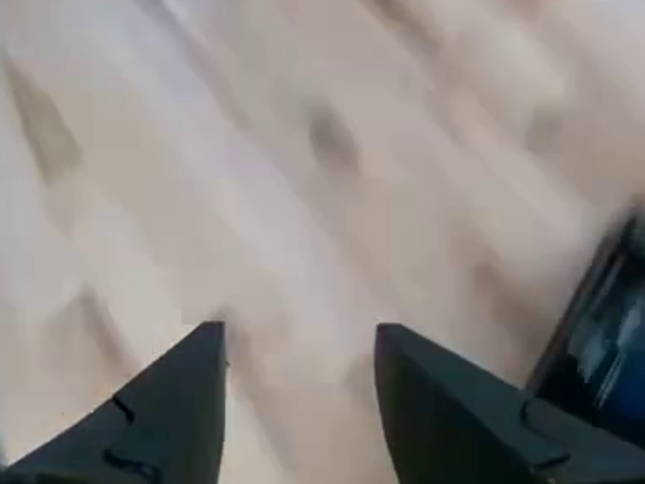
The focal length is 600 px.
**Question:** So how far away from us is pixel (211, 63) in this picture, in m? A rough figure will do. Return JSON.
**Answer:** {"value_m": 0.34}

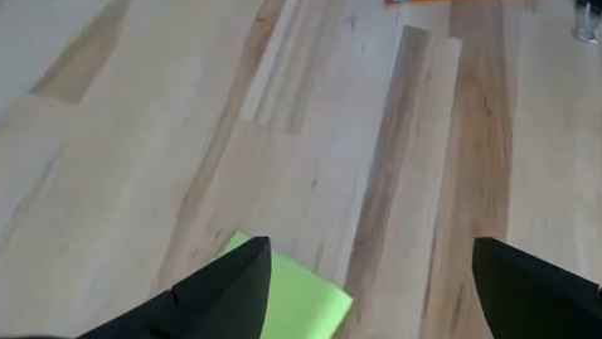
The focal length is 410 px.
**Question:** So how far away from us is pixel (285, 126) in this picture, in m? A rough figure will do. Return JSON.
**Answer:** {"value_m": 0.26}

